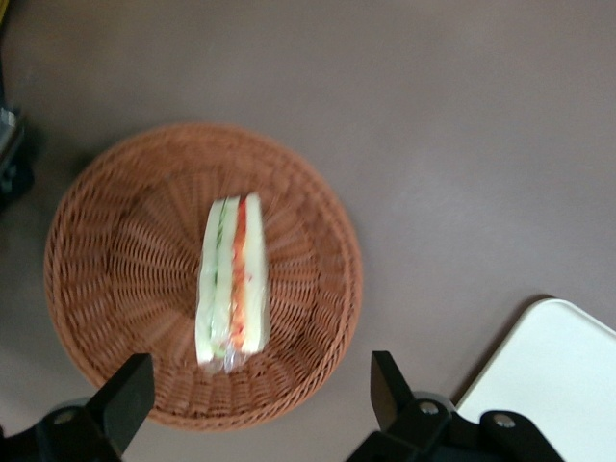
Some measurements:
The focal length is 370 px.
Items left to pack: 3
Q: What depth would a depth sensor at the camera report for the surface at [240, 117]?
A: approximately 375 millimetres
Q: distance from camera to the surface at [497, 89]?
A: approximately 375 millimetres
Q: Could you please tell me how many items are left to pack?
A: 3 items
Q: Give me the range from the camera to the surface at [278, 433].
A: approximately 425 millimetres
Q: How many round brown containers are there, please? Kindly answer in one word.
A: One
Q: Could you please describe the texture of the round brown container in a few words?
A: Woven, like wicker
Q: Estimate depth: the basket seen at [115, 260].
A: approximately 380 millimetres
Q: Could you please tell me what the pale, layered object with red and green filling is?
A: It is a sandwich in clear wrapping.
